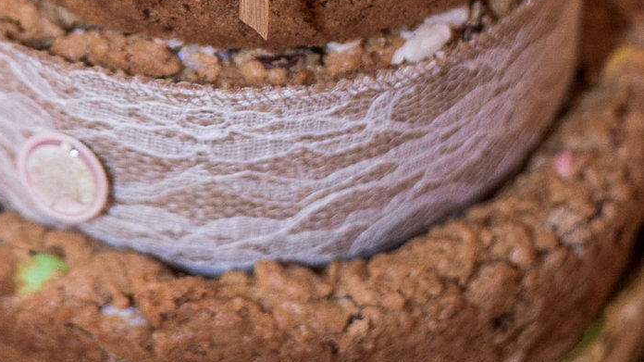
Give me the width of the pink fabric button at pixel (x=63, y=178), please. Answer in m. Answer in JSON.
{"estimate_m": 0.024}
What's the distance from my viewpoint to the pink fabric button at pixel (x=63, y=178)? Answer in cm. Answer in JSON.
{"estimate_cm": 58.9}
